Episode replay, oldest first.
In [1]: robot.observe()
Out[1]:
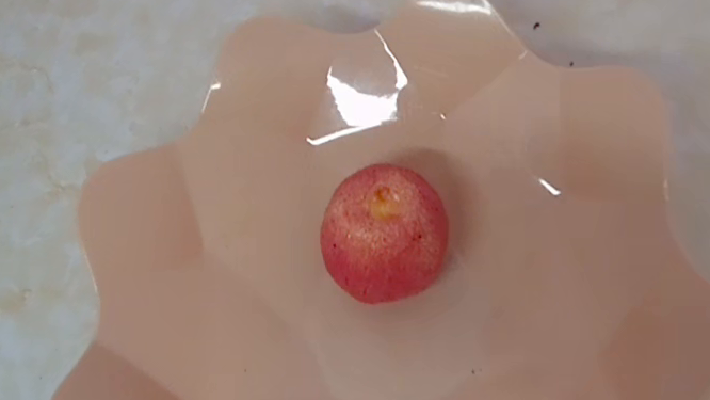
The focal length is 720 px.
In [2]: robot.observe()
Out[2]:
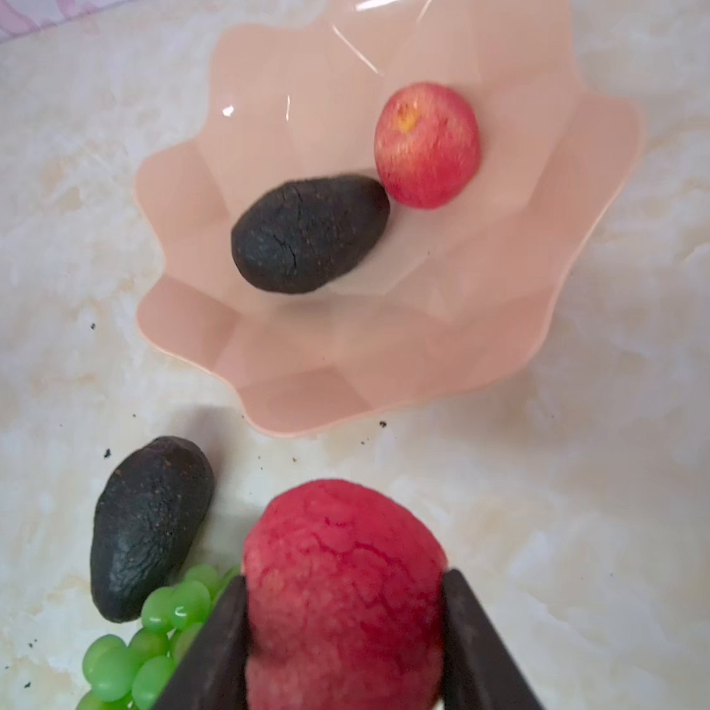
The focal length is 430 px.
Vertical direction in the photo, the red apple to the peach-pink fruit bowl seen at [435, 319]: down.
